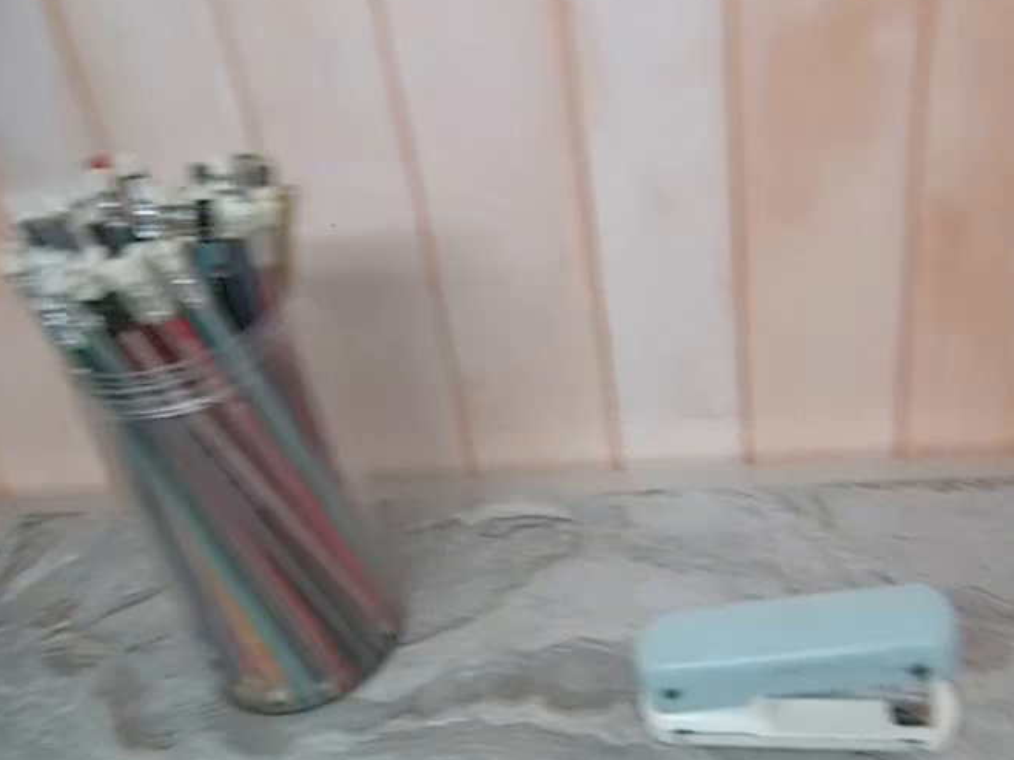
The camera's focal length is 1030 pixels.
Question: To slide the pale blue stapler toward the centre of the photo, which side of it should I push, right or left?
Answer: Right

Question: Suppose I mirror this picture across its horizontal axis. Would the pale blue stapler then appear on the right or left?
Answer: Right

